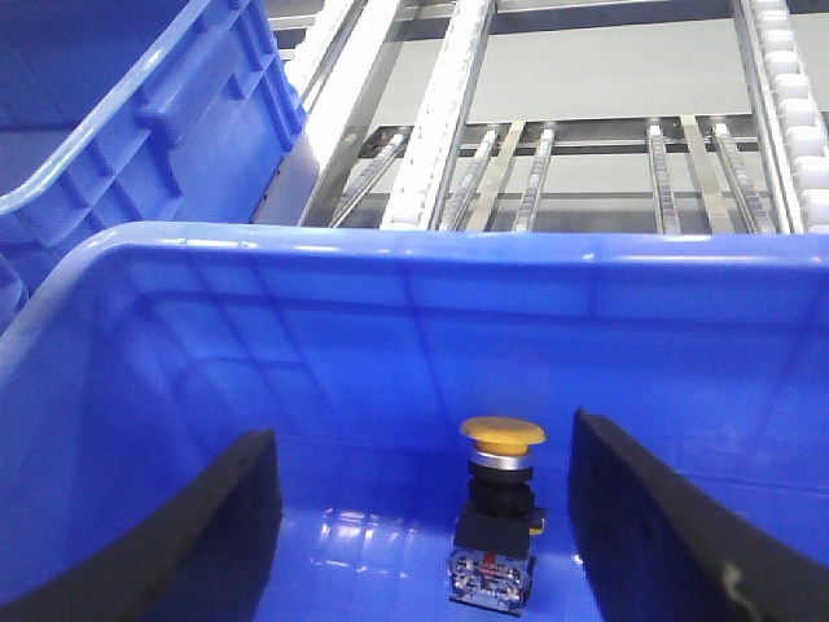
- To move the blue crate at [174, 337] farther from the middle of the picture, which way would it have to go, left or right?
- left
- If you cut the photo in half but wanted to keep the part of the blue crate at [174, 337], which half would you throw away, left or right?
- right
